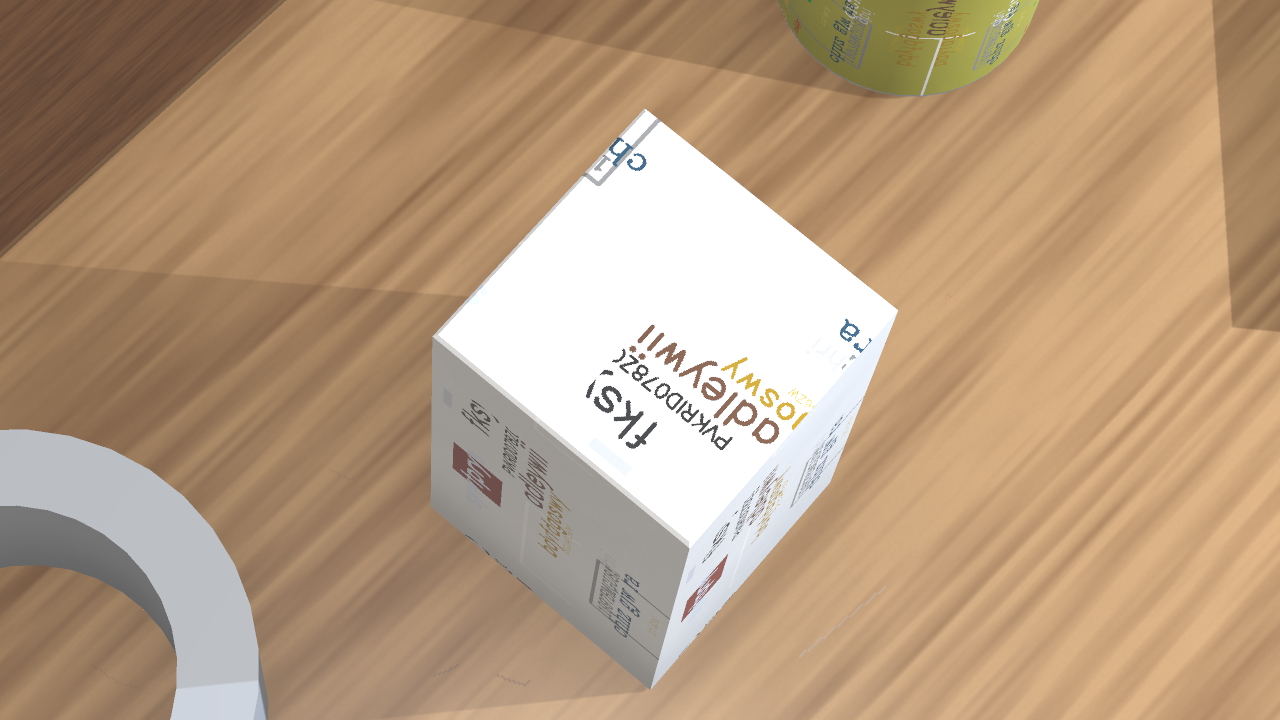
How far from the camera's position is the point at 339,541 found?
77.4 cm

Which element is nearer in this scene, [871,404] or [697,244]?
[697,244]

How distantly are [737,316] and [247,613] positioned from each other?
131 mm

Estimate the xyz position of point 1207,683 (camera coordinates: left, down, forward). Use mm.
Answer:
(-132, 75, 776)

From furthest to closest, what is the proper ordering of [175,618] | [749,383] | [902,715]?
[902,715], [175,618], [749,383]

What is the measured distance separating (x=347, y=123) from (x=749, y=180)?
0.099m

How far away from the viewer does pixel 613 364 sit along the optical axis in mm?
665

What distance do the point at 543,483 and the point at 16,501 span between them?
11.9 centimetres

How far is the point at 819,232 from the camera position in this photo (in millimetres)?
807

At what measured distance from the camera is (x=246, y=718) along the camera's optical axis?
710 mm

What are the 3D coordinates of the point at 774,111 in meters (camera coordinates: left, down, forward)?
(-0.033, -0.061, 0.817)

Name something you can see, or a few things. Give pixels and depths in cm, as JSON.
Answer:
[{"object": "box", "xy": [648, 395], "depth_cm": 66.3}]

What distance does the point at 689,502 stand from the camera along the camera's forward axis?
2.154 feet

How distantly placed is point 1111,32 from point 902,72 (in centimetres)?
6.2

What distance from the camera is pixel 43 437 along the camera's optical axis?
2.389 ft

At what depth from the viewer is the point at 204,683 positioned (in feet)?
2.337

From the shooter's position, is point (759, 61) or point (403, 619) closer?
point (403, 619)

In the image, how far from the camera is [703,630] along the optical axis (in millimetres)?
773
